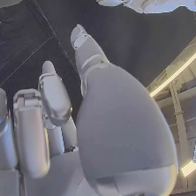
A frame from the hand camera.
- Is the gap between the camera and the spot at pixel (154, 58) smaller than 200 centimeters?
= Yes
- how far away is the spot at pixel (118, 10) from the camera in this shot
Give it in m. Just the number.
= 0.914
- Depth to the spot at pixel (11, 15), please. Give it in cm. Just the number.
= 61.1
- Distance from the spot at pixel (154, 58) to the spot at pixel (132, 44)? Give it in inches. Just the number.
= 11.9
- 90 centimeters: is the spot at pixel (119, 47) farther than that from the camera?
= Yes
